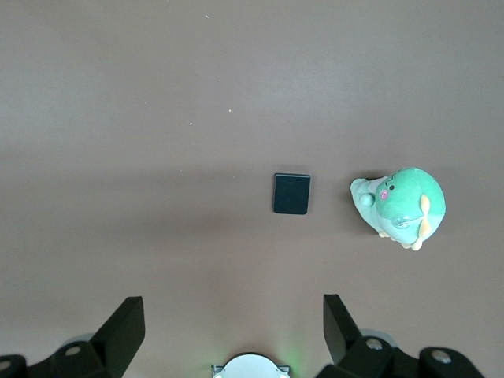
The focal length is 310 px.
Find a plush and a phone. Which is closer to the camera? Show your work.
Plush: at (402, 206), depth: about 46.7 cm
Phone: at (292, 194), depth: about 63.3 cm
Depths: 46.7 < 63.3
Closer: plush
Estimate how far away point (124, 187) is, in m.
0.647
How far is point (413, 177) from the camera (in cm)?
46.8
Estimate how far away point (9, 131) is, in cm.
62.6
